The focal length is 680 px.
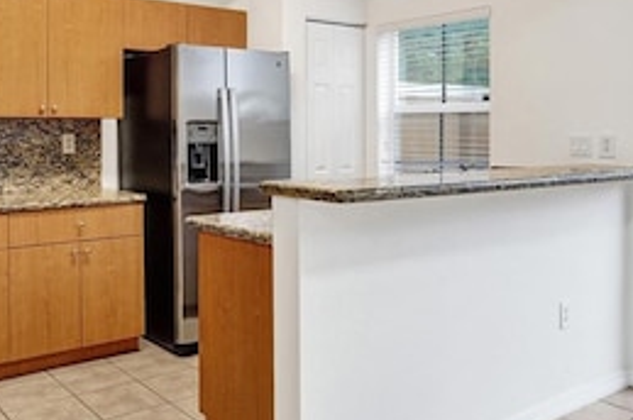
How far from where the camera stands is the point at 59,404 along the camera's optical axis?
3213 millimetres

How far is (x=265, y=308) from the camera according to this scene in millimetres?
2422

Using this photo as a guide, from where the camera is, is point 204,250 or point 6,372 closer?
point 204,250

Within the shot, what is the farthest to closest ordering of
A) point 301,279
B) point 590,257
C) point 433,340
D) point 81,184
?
1. point 81,184
2. point 590,257
3. point 433,340
4. point 301,279

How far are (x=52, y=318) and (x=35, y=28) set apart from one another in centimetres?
161

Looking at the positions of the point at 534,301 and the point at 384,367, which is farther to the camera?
the point at 534,301

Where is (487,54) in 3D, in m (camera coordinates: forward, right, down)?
(4.19, 1.01, -0.96)

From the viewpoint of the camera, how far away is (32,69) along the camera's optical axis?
11.8ft

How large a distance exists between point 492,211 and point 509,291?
0.37 m

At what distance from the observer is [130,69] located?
4.09 m

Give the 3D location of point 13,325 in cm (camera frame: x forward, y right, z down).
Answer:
(344, -158, 59)

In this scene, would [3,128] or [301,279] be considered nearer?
[301,279]

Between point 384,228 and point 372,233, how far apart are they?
0.20 feet

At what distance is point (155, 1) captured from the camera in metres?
4.03

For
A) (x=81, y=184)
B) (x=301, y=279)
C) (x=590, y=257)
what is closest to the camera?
(x=301, y=279)

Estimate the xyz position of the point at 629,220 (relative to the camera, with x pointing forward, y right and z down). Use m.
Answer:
(3.69, 1.56, 0.03)

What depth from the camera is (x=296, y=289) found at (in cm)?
223

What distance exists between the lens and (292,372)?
2.29 meters

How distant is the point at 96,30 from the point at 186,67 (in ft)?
1.95

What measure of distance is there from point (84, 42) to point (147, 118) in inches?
23.2

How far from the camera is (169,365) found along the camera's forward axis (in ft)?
12.5

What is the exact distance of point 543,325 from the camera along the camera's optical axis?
10.5ft

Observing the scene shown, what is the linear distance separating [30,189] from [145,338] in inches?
46.4
